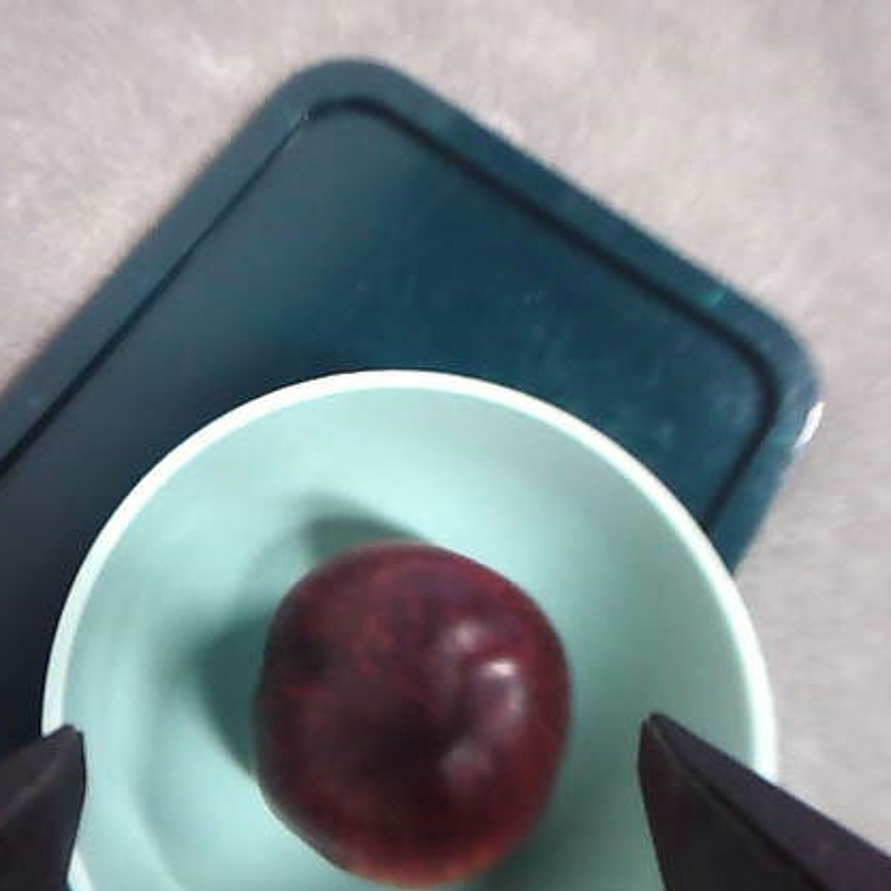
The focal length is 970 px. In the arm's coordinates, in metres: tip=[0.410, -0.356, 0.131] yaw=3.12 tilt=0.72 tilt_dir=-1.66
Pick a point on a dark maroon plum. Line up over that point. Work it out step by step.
Dark maroon plum: pixel (413, 712)
Going straight down, the gripper lands at: (359, 778)
Offset right in the image ≈ 0.009 m
Offset up in the image ≈ 0.010 m
Image right, in the arm's axes = (cos(yaw), sin(yaw)) = (cos(3.12), sin(3.12)) = (-1.000, 0.022)
Image up, in the arm's axes = (-sin(yaw), cos(yaw)) = (-0.022, -1.000)
Move = offset right × image right + offset up × image up = 0.009 × (-1.000, 0.022) + 0.010 × (-0.022, -1.000) = (-0.009, -0.010) m
Target = tip + move = (0.410, -0.356) + (-0.009, -0.010) = (0.401, -0.366) m
Length of the move = √((-0.009)² + (-0.010)²) = 0.013 m
Lined up to begin with (within 0.02 m)? 0.013 < 0.02, so yes
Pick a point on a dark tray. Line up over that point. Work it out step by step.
Dark tray: pixel (477, 257)
Going straight down, the gripper lands at: (359, 778)
Offset right in the image ≈ 0.034 m
Offset up in the image ≈ 0.139 m
Image right, in the arm's axes = (cos(yaw), sin(yaw)) = (cos(3.12), sin(3.12)) = (-1.000, 0.022)
Image up, in the arm's axes = (-sin(yaw), cos(yaw)) = (-0.022, -1.000)
Move = offset right × image right + offset up × image up = 0.034 × (-1.000, 0.022) + 0.139 × (-0.022, -1.000) = (-0.037, -0.138) m
Target = tip + move = (0.410, -0.356) + (-0.037, -0.138) = (0.373, -0.494) m
Length of the move = √((-0.037)² + (-0.138)²) = 0.143 m
Lined up to begin with (within 0.02 m)? 0.143 ≥ 0.02, so no
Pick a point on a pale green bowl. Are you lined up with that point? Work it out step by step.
Pale green bowl: pixel (201, 535)
Going straight down, the gripper lands at: (359, 778)
Offset right in the image ≈ -0.030 m
Offset up in the image ≈ 0.048 m
Image right, in the arm's axes = (cos(yaw), sin(yaw)) = (cos(3.12), sin(3.12)) = (-1.000, 0.022)
Image up, in the arm's axes = (-sin(yaw), cos(yaw)) = (-0.022, -1.000)
Move = offset right × image right + offset up × image up = -0.030 × (-1.000, 0.022) + 0.048 × (-0.022, -1.000) = (0.029, -0.049) m
Target = tip + move = (0.410, -0.356) + (0.029, -0.049) = (0.439, -0.405) m
Length of the move = √(0.029² + (-0.049)²) = 0.057 m
Lined up (within 0.02 m)? 0.057 ≥ 0.02, so no
